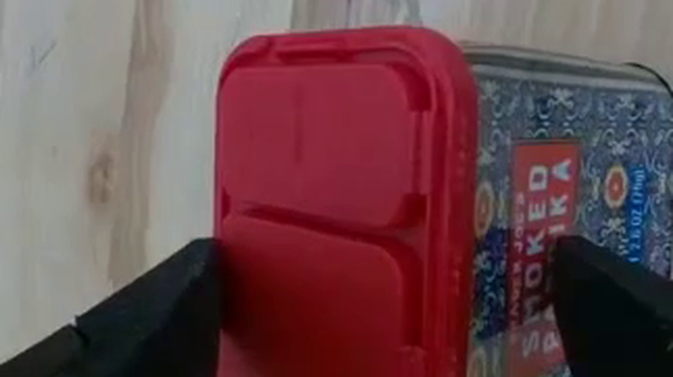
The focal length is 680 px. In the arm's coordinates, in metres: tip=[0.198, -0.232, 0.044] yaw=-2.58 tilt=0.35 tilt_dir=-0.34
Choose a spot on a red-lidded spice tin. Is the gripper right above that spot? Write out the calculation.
Red-lidded spice tin: at (438, 292)
Spot straight below the gripper: (391, 261)
Gap right in the image: about 0.009 m
Gap up in the image: about 0.004 m
Image right, in the arm's axes = (cos(yaw), sin(yaw)) = (cos(-2.58), sin(-2.58)) = (-0.846, -0.533)
Image up, in the arm's axes = (-sin(yaw), cos(yaw)) = (0.533, -0.846)
Move = gap right * image right + gap up * image up = 0.009 * (-0.846, -0.533) + 0.004 * (0.533, -0.846) = (-0.005, -0.008) m
New position = tip + move = (0.198, -0.232) + (-0.005, -0.008) = (0.193, -0.240) m
Distance to move = sqrt((-0.005)^2 + (-0.008)^2) = 0.009 m
Lined up (within 0.02 m)? 0.009 < 0.02, so yes
